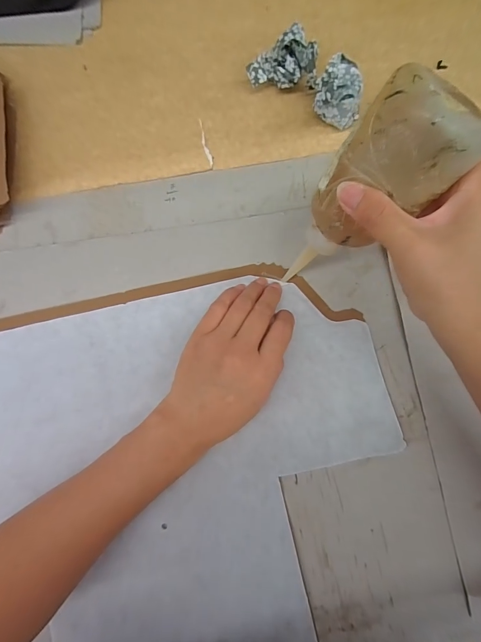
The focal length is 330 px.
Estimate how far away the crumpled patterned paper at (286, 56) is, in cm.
30.7
